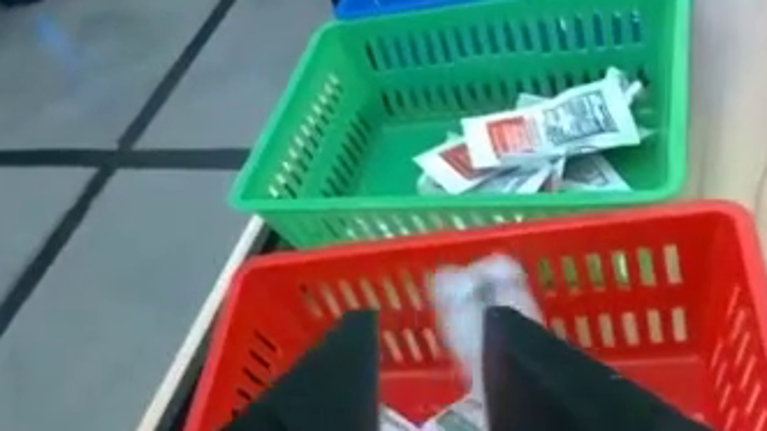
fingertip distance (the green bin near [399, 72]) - 24.1cm.
